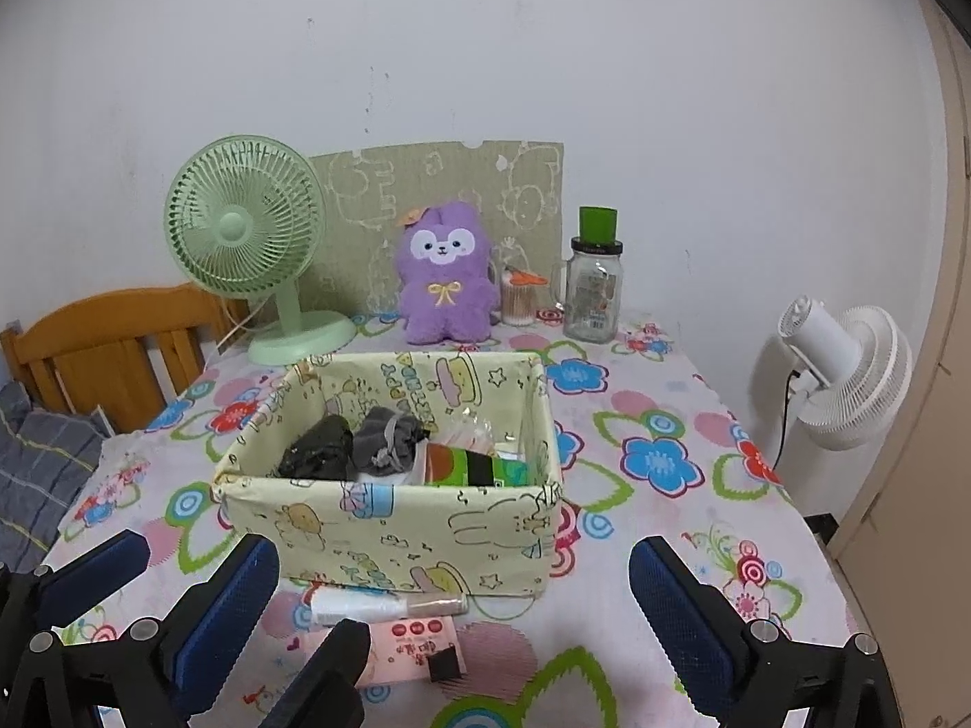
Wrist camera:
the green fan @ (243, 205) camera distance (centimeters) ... 40.5
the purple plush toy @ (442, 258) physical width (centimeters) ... 12.1
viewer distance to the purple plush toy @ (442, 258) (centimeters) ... 55.4
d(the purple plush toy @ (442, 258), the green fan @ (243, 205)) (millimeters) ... 275
